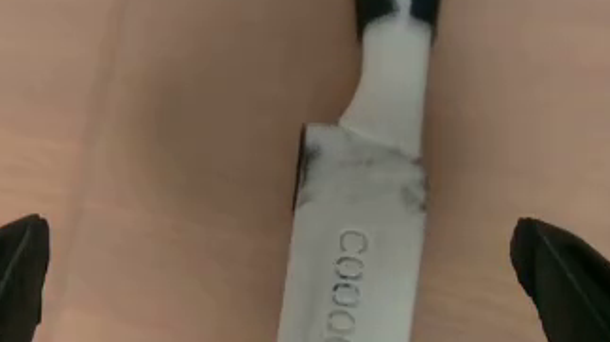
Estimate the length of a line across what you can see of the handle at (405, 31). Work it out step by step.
Physical size ≈ 2.7 cm
Opposite edges: (359, 28), (433, 34)
Size in the image = √((433 − 359)² + (34 − 28)²) = 74 px
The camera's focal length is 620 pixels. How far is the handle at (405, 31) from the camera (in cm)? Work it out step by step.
Distance from the camera = focal length × physical size / size in the image = 620 × 2.7 / 74 = 22.6 cm
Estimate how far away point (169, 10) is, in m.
0.254
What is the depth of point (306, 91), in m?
0.242
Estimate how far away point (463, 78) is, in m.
0.236
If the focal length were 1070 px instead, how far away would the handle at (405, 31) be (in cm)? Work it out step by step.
Distance from the camera = focal length × physical size / size in the image = 1070 × 2.7 / 74 = 39.0 cm
